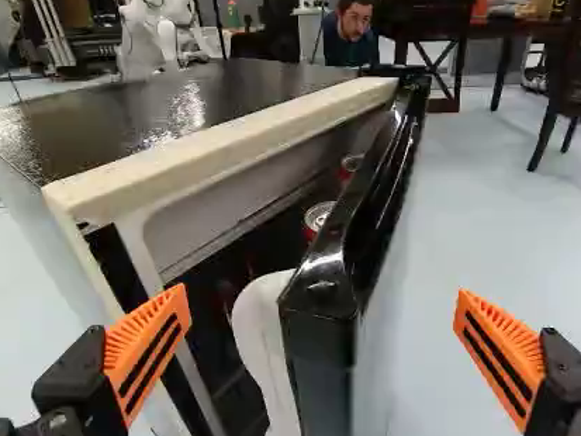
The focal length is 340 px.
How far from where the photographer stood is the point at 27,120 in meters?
0.396

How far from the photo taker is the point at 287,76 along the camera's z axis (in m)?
0.517

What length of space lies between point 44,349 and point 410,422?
1.172 meters

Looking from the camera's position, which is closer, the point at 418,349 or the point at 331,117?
the point at 331,117

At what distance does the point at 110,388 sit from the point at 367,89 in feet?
1.345

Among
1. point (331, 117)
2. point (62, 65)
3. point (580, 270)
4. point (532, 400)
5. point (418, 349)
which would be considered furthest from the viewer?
point (62, 65)

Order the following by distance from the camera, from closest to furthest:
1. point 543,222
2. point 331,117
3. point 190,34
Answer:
point 331,117 < point 543,222 < point 190,34

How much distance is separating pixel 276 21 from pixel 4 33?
253.83 inches

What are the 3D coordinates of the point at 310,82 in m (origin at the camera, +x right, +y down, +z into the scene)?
(0.029, -0.192, 0.475)

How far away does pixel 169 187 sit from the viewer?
25.9cm

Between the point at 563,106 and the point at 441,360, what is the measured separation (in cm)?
165.4

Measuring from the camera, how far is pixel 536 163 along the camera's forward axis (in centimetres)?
185.1

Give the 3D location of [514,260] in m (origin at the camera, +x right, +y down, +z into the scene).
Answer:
(0.910, 0.175, 1.277)

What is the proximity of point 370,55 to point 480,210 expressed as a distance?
115.6cm

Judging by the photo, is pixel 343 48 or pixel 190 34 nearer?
pixel 343 48

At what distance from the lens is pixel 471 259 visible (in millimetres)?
1312

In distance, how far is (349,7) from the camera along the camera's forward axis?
1.808m

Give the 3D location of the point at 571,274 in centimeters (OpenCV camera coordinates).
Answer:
(107.9, 21.9, 117.6)

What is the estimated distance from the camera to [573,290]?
1.113 meters

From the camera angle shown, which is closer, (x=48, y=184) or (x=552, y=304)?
(x=48, y=184)

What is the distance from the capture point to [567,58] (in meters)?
1.572

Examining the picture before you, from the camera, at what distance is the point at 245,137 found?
29.8 cm

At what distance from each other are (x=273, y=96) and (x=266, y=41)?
2.598 metres
